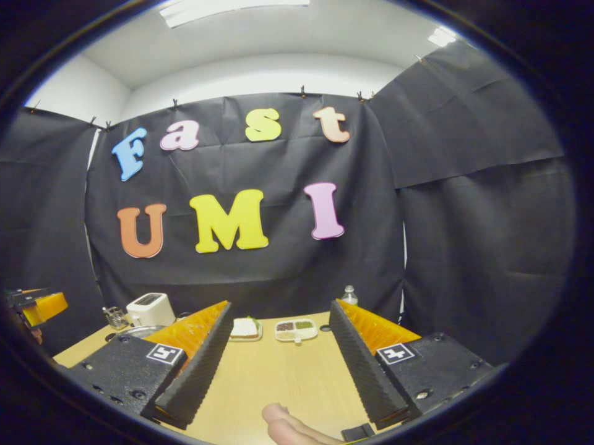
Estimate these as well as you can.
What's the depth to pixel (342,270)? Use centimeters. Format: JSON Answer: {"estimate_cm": 98.5}
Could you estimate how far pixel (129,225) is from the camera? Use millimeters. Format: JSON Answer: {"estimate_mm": 784}
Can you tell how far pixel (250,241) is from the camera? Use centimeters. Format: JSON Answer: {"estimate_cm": 92.8}
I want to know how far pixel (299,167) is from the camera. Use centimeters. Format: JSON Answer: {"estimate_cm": 97.4}
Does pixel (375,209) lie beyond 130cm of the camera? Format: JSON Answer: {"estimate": false}
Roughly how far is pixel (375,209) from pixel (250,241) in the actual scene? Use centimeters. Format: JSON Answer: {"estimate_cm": 66.9}
